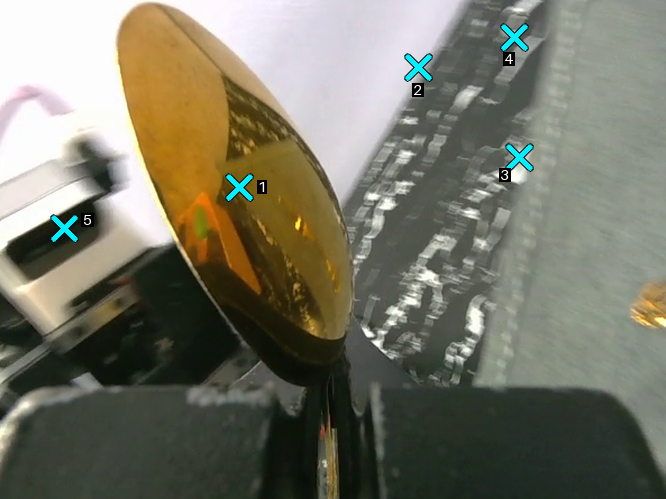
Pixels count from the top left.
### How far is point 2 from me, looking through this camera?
57.2 cm

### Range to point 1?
8.4 cm

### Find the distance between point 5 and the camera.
18.5 cm

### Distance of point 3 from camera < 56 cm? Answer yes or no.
Yes

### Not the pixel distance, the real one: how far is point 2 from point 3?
25.3 cm

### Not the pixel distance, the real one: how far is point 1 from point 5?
13.9 cm

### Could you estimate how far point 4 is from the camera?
42.0 cm

